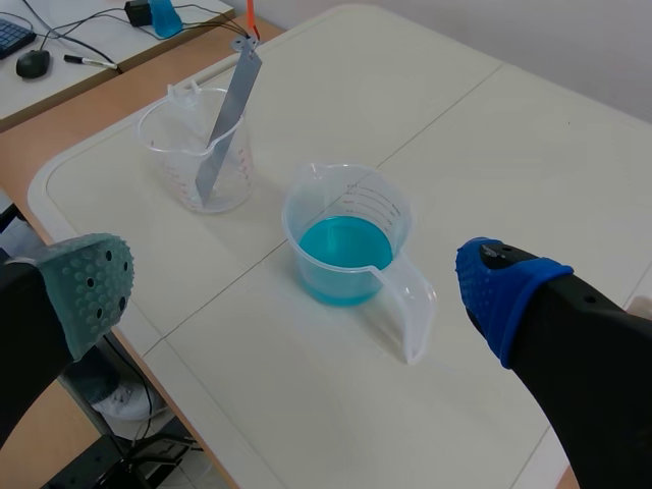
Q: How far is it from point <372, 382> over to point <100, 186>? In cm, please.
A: 34
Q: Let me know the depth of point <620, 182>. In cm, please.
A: 41
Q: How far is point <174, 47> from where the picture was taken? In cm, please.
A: 97
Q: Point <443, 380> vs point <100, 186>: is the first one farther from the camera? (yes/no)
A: no
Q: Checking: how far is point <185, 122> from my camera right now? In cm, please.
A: 38
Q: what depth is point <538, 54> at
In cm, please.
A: 63
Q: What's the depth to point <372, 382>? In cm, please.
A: 31
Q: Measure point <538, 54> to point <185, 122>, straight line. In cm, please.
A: 56
